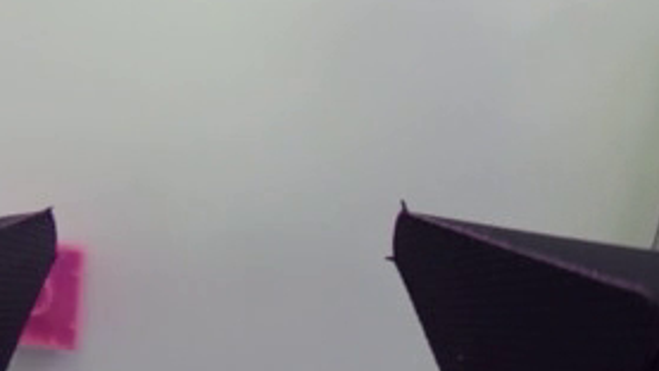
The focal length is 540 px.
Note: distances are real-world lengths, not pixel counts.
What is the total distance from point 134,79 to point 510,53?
155 millimetres

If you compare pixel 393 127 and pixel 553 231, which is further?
pixel 553 231

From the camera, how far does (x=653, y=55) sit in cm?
26.1

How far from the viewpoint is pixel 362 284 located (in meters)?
0.19

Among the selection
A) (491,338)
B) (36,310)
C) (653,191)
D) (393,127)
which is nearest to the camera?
(491,338)

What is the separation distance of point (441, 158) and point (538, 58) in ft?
0.24

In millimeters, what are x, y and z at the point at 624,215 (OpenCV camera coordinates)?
(150, 21, 245)

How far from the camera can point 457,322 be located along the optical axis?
0.09 meters

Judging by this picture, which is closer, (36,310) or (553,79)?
(36,310)

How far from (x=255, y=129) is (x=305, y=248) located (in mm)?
45

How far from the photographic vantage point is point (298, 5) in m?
0.19

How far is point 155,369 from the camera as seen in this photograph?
16.8 cm

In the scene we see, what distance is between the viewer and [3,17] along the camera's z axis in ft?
0.50

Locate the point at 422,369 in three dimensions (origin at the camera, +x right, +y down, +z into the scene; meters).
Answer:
(0.038, 0.072, 0.202)

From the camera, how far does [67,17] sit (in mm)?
161

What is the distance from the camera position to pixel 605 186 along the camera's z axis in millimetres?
240

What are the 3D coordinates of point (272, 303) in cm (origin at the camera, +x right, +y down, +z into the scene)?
(-1.8, 4.1, 18.3)

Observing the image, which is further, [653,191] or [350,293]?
[653,191]

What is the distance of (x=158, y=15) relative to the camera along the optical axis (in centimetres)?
17.2

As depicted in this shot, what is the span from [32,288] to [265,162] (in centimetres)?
10.0

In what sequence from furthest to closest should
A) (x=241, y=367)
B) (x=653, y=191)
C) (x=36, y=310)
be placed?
(x=653, y=191) → (x=241, y=367) → (x=36, y=310)

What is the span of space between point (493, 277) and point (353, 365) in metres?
0.12

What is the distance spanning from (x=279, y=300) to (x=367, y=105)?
2.99 inches
